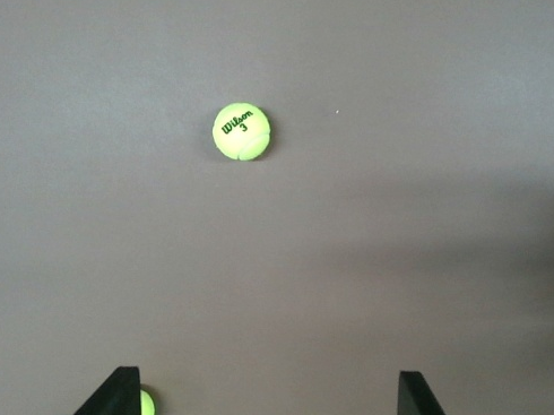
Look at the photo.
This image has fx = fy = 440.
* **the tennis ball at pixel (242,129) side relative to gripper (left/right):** left
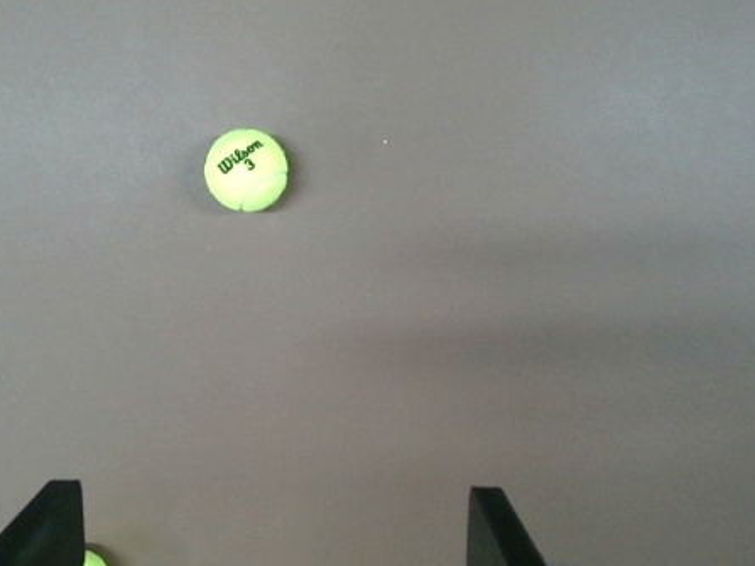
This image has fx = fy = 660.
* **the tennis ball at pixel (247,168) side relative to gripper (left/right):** left
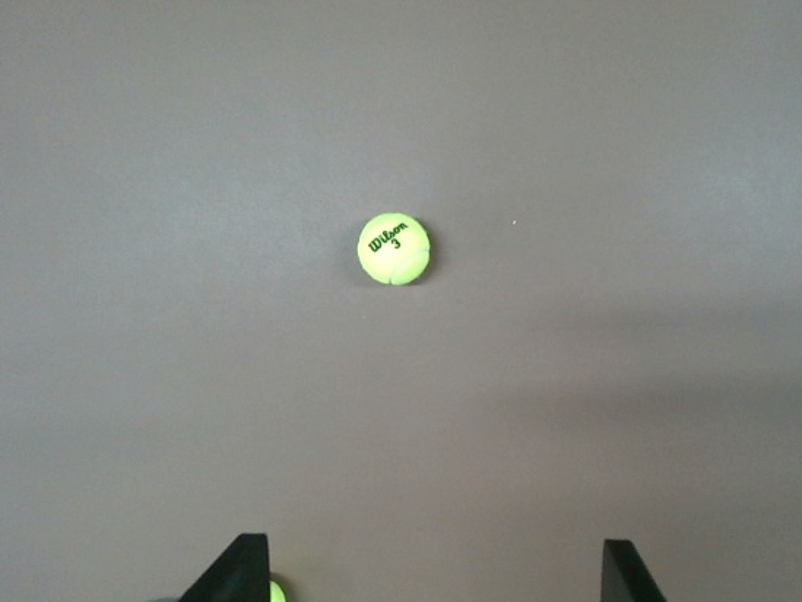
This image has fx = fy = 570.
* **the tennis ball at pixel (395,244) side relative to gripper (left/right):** left
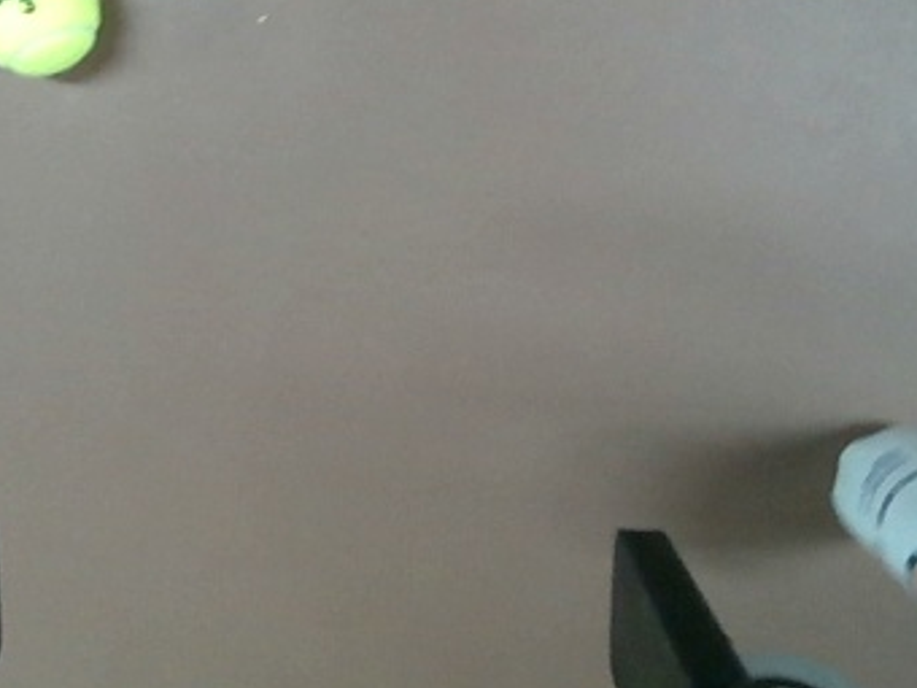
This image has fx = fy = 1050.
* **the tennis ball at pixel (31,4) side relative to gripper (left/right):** left
